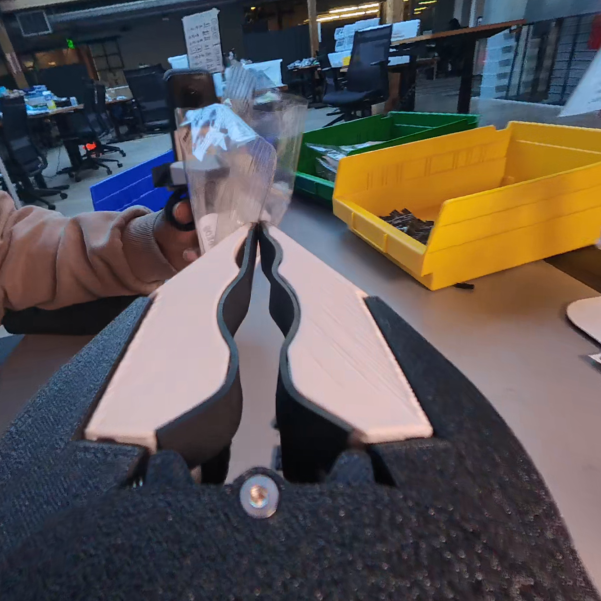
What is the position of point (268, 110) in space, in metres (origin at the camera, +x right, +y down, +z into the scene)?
(-0.013, -0.075, 0.132)

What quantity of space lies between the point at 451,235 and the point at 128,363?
12.90 inches

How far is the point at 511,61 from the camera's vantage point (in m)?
4.803

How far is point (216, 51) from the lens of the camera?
6.344ft

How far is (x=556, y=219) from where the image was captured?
0.383 metres

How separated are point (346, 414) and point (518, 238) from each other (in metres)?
0.380

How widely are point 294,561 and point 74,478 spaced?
0.036 m

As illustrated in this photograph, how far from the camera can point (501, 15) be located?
182.22 inches

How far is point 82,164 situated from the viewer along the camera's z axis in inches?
166.39

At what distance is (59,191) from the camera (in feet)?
11.162

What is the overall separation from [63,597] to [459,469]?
5.8cm

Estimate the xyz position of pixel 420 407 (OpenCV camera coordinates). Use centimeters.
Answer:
(2.2, 1.9, 7.4)

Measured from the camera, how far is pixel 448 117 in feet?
2.148

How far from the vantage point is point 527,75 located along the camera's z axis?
4.743m

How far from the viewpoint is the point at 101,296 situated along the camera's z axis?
0.389 meters

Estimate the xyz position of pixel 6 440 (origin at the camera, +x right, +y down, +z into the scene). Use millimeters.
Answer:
(-52, 24, 62)
